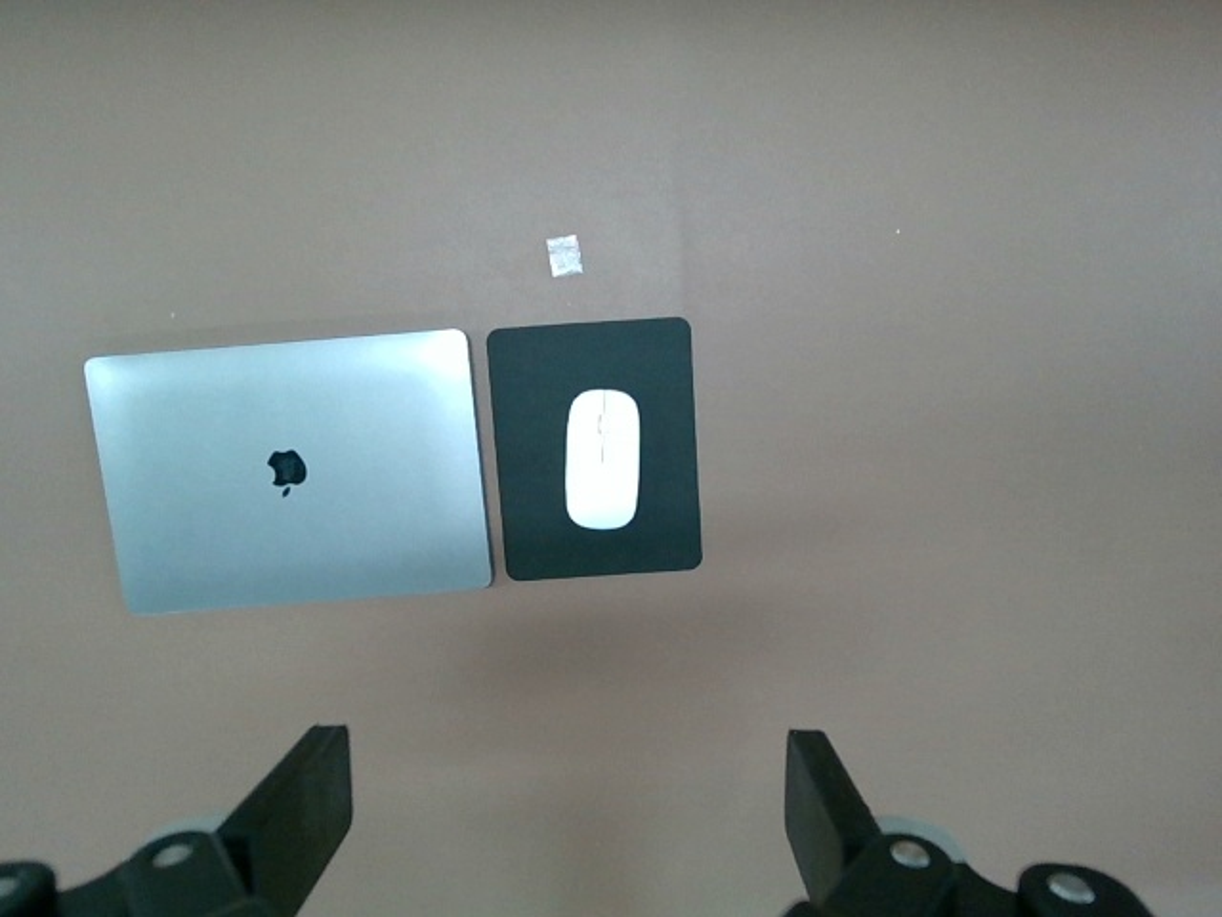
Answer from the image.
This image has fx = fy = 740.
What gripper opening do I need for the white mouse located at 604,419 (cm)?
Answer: around 5.9 cm
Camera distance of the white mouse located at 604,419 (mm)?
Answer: around 595 mm
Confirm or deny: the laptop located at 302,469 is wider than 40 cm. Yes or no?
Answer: no
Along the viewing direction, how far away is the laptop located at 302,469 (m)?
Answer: around 0.593 m
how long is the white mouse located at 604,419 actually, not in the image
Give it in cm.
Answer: around 11.3 cm
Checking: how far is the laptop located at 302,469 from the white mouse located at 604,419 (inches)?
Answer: around 9.7 in
